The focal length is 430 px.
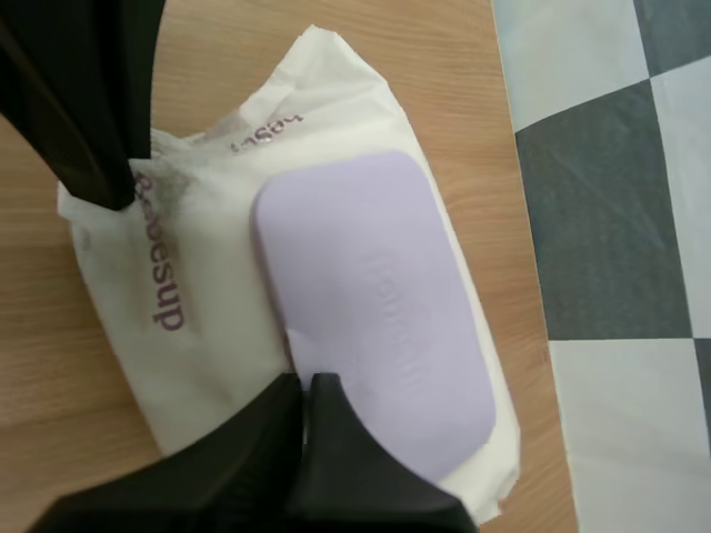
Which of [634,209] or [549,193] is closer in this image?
[634,209]

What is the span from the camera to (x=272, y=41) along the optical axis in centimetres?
21.4

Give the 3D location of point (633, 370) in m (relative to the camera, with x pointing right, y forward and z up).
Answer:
(0.173, 0.267, -0.062)

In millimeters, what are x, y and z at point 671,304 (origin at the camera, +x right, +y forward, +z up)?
(185, 251, -20)

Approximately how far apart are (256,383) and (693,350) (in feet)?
0.825

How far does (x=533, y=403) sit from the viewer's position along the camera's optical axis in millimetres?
287

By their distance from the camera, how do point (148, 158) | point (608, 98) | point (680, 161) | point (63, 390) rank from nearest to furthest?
point (148, 158), point (63, 390), point (680, 161), point (608, 98)

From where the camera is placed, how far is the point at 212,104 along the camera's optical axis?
193 mm

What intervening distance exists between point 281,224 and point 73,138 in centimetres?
5.6

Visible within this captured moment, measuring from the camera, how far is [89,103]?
10.0cm

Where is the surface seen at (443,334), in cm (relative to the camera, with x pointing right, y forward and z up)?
(2.8, 14.2, -2.1)

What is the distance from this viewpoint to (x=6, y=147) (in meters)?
0.149

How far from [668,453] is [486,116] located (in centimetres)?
24.1

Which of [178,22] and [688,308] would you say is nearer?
[178,22]

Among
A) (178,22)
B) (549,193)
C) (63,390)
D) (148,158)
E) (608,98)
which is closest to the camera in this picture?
(148,158)

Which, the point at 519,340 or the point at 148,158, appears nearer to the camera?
the point at 148,158

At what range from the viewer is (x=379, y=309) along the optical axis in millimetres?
133

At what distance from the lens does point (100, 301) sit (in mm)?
138

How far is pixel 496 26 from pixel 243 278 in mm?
298

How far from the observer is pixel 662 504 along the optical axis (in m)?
0.258

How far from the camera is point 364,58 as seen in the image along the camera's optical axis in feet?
0.801

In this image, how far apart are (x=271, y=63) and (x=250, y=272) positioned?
137mm

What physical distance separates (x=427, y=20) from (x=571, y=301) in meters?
0.210
